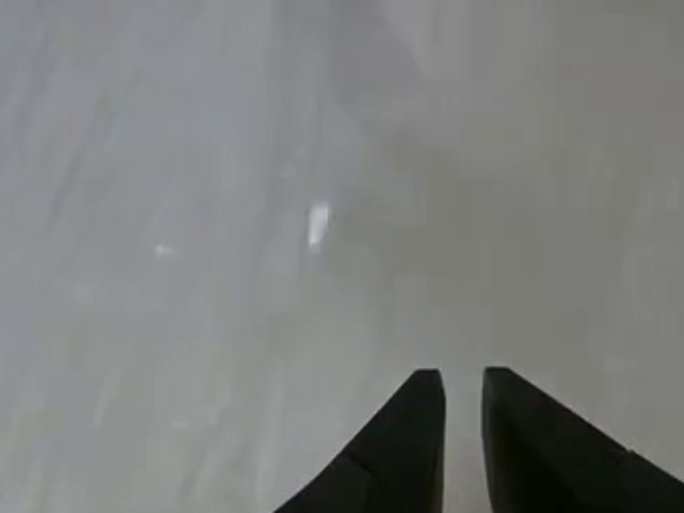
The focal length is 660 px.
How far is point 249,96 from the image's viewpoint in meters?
0.189

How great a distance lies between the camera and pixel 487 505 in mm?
128

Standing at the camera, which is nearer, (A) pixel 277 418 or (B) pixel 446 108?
(A) pixel 277 418

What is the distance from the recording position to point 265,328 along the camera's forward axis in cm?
15.3

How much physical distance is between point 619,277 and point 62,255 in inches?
5.32

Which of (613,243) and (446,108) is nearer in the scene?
(613,243)

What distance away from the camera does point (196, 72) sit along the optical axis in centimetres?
19.6

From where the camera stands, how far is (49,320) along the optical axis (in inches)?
6.27

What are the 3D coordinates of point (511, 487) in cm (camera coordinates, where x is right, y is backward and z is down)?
(2.2, -8.1, 3.0)

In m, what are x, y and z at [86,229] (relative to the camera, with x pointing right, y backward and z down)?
(-0.064, -0.171, -0.007)

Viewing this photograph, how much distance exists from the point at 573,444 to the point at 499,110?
12.3cm

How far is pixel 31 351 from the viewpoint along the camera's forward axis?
15.6cm

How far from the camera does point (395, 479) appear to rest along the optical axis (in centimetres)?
6.6

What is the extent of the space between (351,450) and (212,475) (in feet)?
0.240

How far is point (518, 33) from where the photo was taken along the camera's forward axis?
192mm

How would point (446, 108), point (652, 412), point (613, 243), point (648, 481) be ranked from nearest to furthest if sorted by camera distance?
point (648, 481), point (652, 412), point (613, 243), point (446, 108)

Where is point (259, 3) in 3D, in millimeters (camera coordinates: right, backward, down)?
(-25, -208, -77)

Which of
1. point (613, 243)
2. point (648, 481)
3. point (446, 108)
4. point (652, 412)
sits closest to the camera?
point (648, 481)

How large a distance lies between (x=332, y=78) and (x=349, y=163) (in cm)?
3.1

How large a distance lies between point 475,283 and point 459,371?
0.022m

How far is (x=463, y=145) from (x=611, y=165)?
39 millimetres

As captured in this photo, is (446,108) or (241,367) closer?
(241,367)

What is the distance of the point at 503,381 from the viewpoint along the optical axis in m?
0.095
